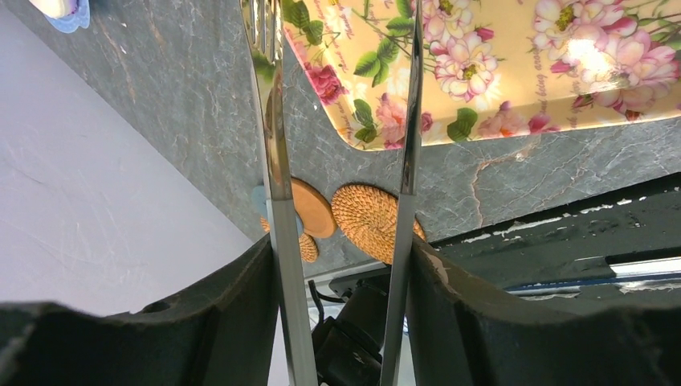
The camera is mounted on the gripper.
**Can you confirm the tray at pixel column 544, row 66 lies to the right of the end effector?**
yes

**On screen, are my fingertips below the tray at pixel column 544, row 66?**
yes

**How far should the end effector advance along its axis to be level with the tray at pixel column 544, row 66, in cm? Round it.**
8 centimetres

